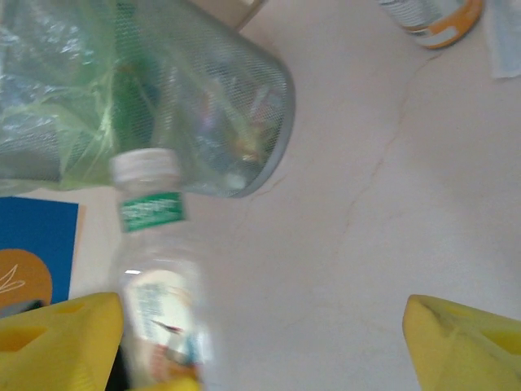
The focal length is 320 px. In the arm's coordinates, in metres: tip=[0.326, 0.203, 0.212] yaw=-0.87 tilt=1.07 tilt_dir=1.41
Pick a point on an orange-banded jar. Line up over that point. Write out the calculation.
Orange-banded jar: at (427, 16)
Spot straight below the gripper: (487, 293)
Error right in the picture ≈ 0.009 m (as if seen from straight overhead; perspective puts the point's pixel left of the landing spot)
Error up in the picture ≈ 0.190 m
Picture right, in the arm's axes = (cos(yaw), sin(yaw)) = (cos(-0.87), sin(-0.87)) = (0.645, -0.764)
Picture up, in the arm's axes = (-sin(yaw), cos(yaw)) = (0.764, 0.645)
Move = error right × picture right + error up × picture up = 0.009 × (0.645, -0.764) + 0.190 × (0.764, 0.645) = (0.151, 0.116) m
Goal = tip + move = (0.326, 0.203) + (0.151, 0.116) = (0.477, 0.319) m
Length of the move = √(0.151² + 0.116²) = 0.190 m
Already lined up (within 0.02 m)? 0.190 ≥ 0.02, so no
